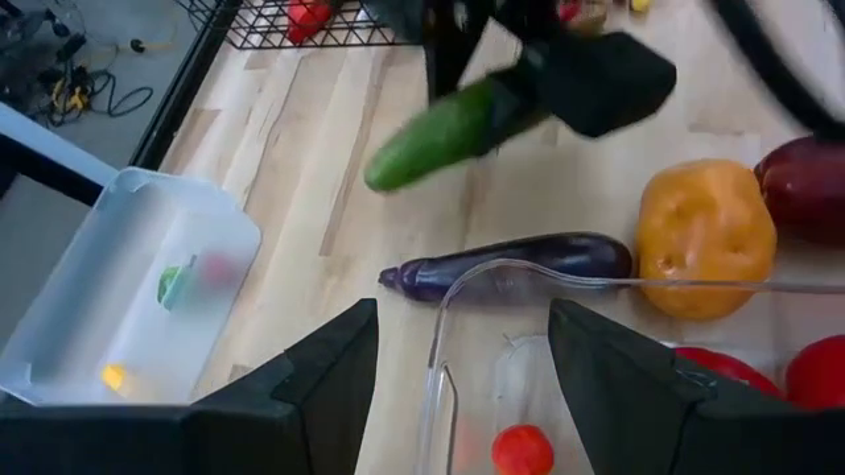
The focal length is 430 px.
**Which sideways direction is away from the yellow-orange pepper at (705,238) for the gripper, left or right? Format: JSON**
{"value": "left"}

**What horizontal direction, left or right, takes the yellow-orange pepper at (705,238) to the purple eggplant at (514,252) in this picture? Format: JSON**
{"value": "left"}

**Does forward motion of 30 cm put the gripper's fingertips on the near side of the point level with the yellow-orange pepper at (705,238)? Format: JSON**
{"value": false}

